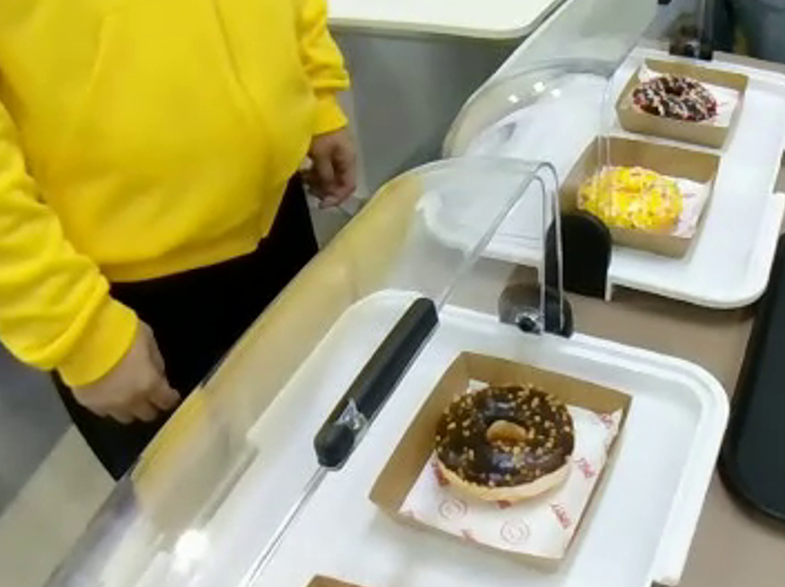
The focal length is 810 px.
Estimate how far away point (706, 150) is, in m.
0.757
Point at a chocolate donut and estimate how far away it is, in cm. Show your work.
Pixel: (501, 436)
Edges: (436, 444), (572, 444)
Apparent size = 572 - 436 = 136 px
Physical size ≈ 8.8 cm
Distance = focal length × physical size / apparent size = 810 × 8.8 / 136 = 52.4 cm
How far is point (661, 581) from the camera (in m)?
0.457
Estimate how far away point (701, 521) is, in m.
0.512
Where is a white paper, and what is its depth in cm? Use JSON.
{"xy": [537, 525], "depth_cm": 50.7}
